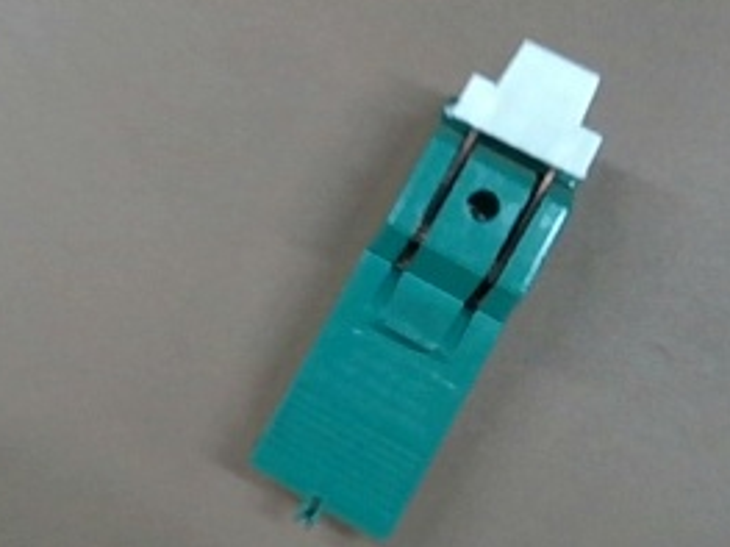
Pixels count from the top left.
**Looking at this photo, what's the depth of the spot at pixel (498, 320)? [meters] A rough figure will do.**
0.30 m

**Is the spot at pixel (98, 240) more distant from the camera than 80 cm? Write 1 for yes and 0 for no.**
0

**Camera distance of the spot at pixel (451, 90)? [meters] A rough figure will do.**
0.34 m

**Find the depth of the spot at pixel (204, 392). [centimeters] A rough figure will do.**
32 cm

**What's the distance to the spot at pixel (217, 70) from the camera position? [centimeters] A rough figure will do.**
33 cm

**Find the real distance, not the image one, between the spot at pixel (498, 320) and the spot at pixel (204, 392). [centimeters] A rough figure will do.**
9 cm

